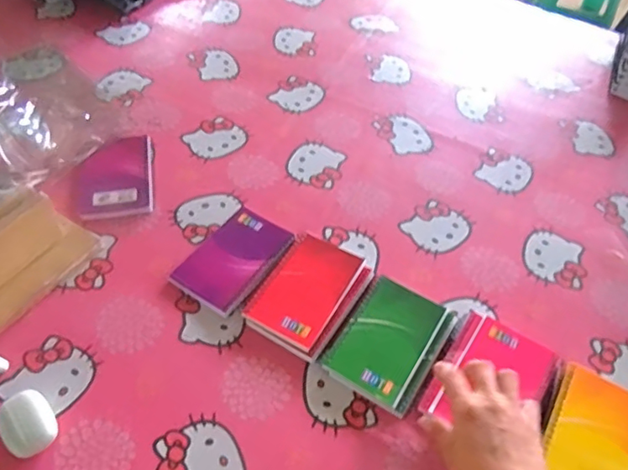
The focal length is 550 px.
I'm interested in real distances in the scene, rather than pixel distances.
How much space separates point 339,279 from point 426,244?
12.4cm

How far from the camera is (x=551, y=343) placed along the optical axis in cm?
58.8

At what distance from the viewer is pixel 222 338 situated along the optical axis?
0.56 metres

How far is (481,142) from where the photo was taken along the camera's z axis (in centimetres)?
78.8

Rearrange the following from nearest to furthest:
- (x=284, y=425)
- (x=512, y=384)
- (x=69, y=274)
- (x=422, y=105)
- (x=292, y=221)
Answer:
(x=512, y=384) → (x=284, y=425) → (x=69, y=274) → (x=292, y=221) → (x=422, y=105)

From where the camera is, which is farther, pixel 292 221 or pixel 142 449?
pixel 292 221

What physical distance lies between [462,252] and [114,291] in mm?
399

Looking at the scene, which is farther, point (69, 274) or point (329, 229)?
point (329, 229)

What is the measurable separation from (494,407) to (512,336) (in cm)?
15.2

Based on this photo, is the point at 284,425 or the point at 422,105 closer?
the point at 284,425

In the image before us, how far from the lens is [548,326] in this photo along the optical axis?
0.60 m

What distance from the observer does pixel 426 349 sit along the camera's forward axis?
1.845ft

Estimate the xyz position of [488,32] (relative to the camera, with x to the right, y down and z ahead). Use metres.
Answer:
(0.316, -0.368, 0.998)

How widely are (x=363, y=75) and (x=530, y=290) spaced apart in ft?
1.41

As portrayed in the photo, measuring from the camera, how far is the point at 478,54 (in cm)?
93.5

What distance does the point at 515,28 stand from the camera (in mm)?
1030

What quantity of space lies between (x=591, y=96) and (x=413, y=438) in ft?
2.14

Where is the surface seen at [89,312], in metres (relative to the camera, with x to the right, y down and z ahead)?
(-0.234, 0.081, 0.573)

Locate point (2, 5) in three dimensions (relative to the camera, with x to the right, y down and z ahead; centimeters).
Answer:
(-52.4, -38.6, 92.5)

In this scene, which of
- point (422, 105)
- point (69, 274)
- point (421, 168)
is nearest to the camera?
point (69, 274)

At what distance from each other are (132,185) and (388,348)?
0.36 m

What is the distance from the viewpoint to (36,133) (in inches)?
28.15

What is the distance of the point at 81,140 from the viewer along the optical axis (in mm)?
716
